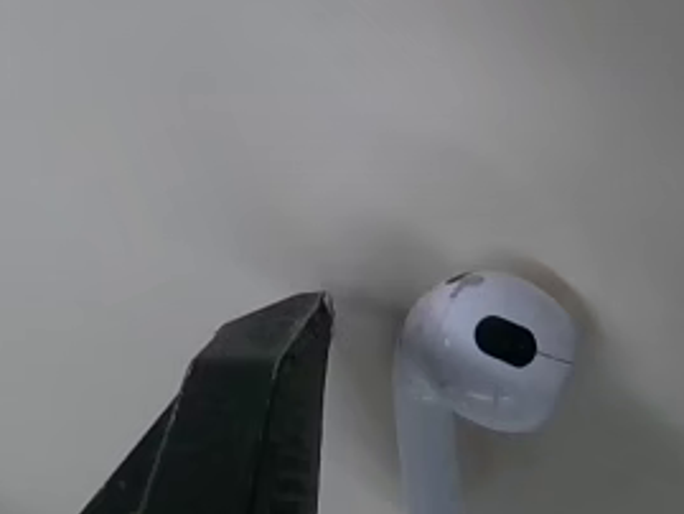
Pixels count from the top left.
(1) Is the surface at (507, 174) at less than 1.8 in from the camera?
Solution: no
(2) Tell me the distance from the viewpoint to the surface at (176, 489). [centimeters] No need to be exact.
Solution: 7 cm
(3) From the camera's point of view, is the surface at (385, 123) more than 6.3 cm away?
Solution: yes
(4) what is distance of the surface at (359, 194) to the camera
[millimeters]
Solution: 104 mm
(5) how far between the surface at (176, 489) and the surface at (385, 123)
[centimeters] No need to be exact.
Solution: 5 cm
